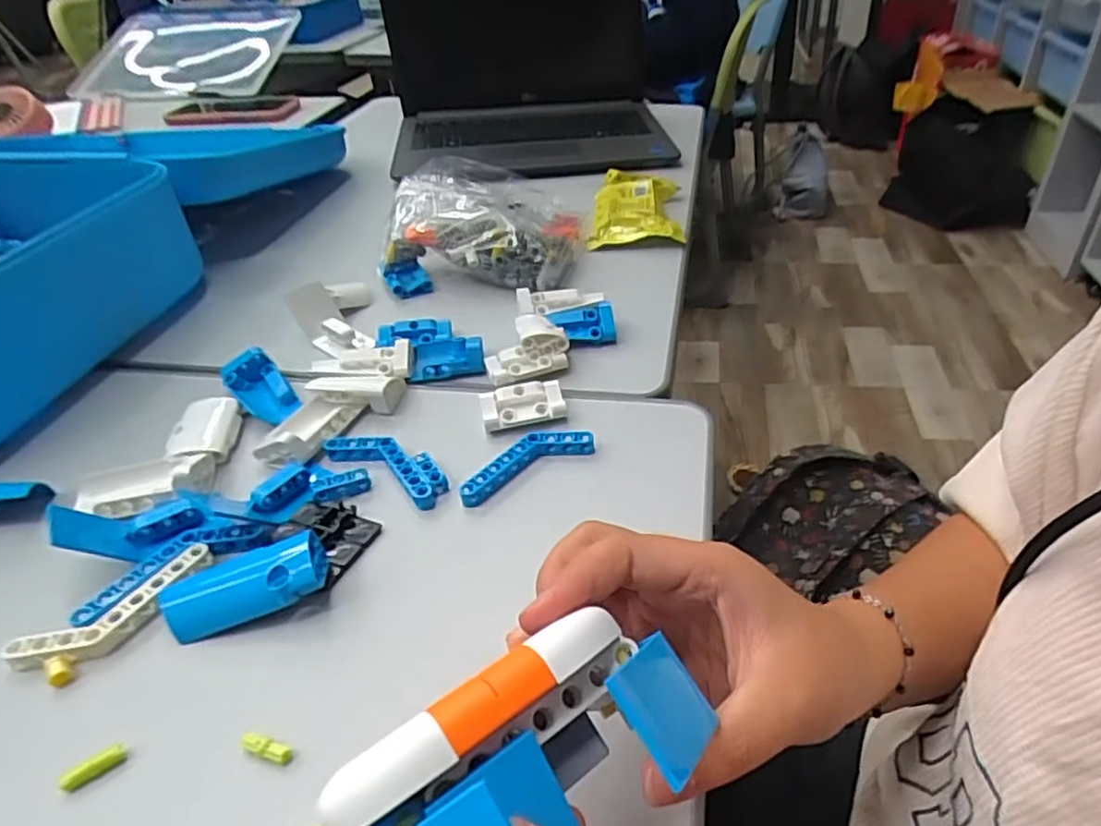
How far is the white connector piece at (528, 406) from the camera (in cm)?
41.8
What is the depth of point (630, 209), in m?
0.65
